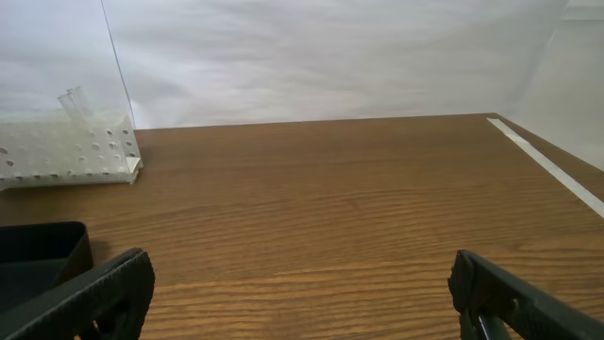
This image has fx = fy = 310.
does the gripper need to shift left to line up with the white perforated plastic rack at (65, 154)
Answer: yes
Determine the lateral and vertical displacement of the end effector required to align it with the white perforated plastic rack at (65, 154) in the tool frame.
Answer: left: 0.322 metres, then down: 0.100 metres
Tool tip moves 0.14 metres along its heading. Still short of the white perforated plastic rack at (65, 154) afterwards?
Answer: yes
